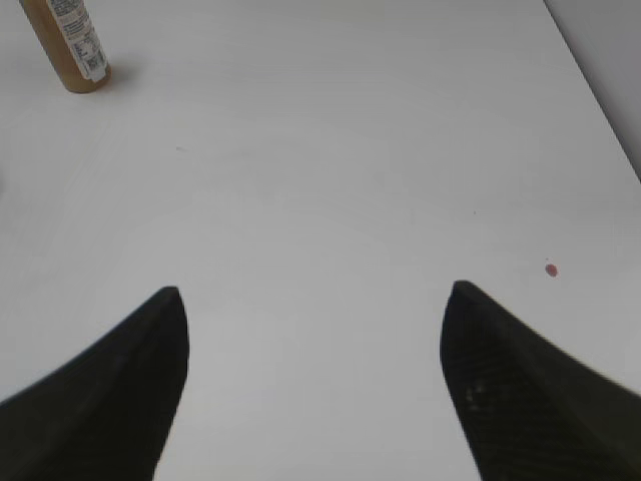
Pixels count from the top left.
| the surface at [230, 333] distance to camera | 35 centimetres. |
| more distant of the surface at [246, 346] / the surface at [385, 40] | The surface at [385, 40]. |
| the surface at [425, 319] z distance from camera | 35 centimetres. |
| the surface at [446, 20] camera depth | 56 centimetres. |
